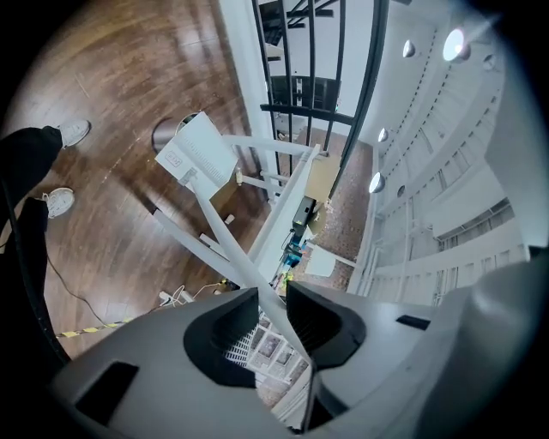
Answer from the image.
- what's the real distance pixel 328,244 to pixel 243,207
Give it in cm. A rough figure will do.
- That's roughly 282 cm.
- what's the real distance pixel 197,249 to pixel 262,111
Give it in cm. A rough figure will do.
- That's roughly 122 cm.
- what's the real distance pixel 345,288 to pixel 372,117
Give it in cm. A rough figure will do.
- That's roughly 625 cm.
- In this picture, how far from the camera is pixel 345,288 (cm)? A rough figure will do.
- 296 cm, roughly.
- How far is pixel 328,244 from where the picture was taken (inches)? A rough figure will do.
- It's about 136 in away.
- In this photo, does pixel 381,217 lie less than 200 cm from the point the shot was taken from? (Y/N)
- N
